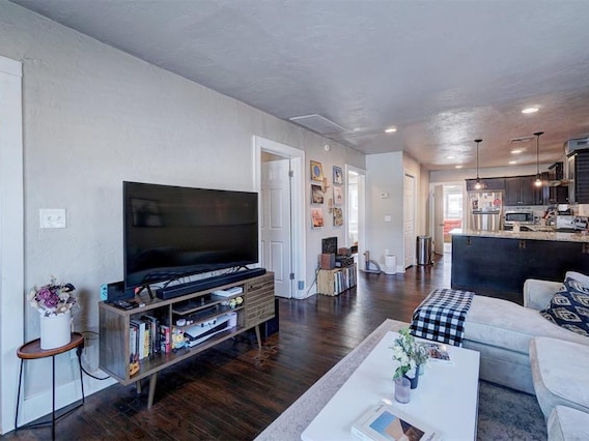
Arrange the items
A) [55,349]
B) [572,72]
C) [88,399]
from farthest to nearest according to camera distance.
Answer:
[572,72] → [88,399] → [55,349]

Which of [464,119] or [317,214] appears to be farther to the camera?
[317,214]

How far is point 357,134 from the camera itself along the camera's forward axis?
4.72m

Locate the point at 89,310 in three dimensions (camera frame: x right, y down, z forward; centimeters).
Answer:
(-145, 64, 221)

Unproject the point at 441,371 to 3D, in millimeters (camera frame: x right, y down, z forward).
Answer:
(853, 873, 1706)

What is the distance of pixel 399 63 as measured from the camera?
246 centimetres

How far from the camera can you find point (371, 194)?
21.2ft

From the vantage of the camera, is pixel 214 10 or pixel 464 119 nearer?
pixel 214 10

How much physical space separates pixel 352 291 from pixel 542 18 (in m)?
3.89

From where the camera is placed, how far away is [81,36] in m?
2.14

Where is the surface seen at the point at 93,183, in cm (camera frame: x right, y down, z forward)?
(-142, -26, 221)

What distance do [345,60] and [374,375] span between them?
2305mm

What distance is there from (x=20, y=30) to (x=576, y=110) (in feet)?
17.4

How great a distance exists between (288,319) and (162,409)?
5.87 feet

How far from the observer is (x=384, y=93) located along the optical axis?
10.1 ft

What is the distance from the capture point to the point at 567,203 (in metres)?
5.19

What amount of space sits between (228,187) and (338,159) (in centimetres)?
272

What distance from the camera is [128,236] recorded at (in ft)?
6.80

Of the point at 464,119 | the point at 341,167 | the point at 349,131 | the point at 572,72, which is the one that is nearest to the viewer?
the point at 572,72

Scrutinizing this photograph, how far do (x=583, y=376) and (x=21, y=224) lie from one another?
324 centimetres

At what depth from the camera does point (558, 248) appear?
415cm

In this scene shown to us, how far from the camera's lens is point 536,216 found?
24.3ft
